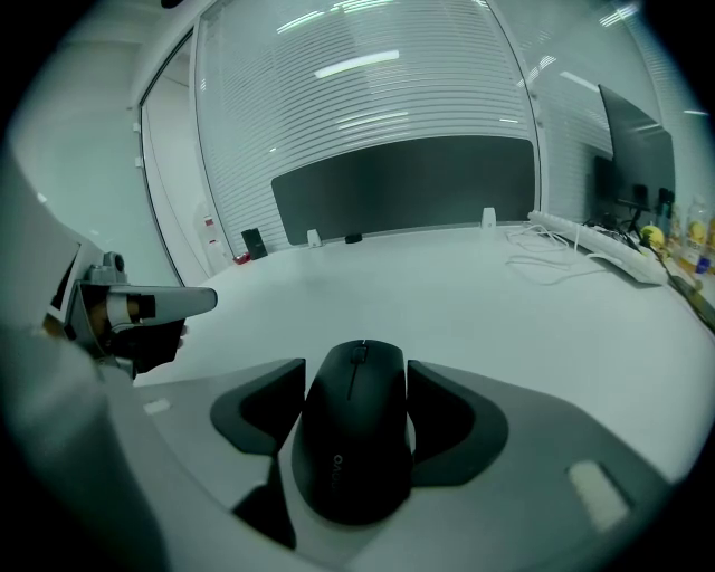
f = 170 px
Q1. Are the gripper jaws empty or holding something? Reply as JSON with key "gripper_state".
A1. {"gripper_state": "holding something"}

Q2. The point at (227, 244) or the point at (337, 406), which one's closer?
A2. point at (337, 406)

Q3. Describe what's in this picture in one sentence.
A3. A wide-angle wrist view of a gripper with a black computer mouse between its jaws, over a white table with a dark panel along the far edge, a monitor and cables on the right, and glass partitions with blinds behind.

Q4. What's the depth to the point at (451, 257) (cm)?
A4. 27.3

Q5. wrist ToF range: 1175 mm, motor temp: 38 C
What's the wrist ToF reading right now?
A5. 1175 mm

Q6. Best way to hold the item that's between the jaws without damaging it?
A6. Grip its sides gently, avoid pressing the buttons

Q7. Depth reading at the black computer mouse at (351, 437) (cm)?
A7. 6.6

